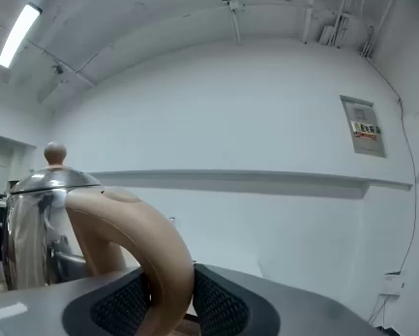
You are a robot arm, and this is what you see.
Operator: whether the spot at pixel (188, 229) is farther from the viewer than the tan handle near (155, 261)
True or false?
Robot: True
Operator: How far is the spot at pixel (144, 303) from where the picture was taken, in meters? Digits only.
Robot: 0.068
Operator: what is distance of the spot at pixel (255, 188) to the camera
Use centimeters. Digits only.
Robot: 120.5
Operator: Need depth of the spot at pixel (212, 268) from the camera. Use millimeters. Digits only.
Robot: 87
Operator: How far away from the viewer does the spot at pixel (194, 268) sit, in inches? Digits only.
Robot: 3.4
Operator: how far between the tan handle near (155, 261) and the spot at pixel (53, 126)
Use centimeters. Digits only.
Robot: 393.4
